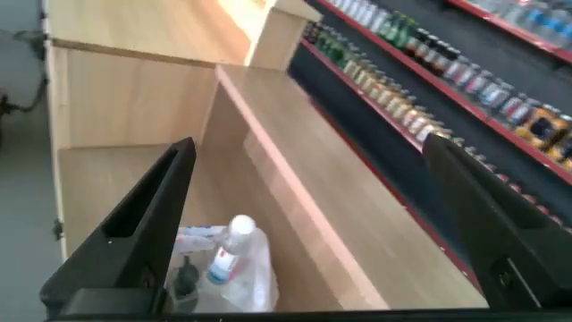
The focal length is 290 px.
By how much does the camera's distance to the spot at pixel [16, 176] exceed its distance to the spot at pixel [10, 281]? Use mm. Number only.
283

please estimate depth for the spot at pixel [292, 286]
Use mm. Number only.
661

From the camera's point of view, is the spot at pixel [166, 129] or the spot at pixel [18, 105] farther away?
spot at pixel [18, 105]

Checking: how far is the spot at pixel [325, 266] from my camera right now? Use mm. Number only.
641

Looking at this photo, what's the depth of the spot at pixel [192, 114]? Use mm. Number only.
778

